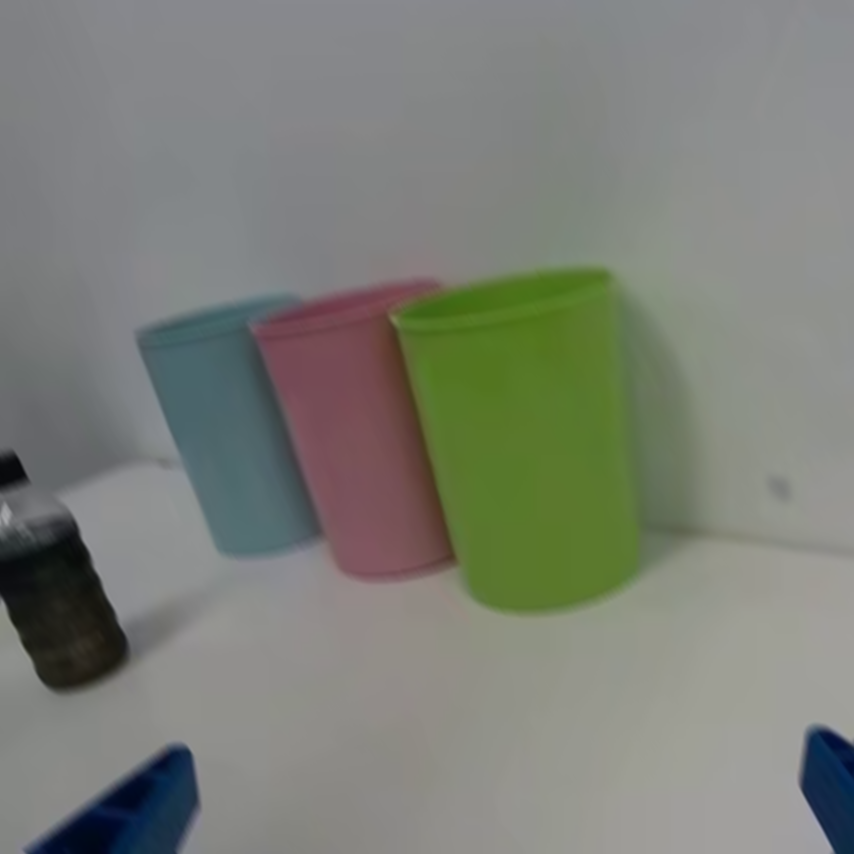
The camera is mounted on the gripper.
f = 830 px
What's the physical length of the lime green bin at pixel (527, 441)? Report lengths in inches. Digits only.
10.0
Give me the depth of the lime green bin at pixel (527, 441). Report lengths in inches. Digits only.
20.9
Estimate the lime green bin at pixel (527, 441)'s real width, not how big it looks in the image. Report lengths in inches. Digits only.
5.5
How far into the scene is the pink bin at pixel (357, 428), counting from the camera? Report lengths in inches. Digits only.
24.5
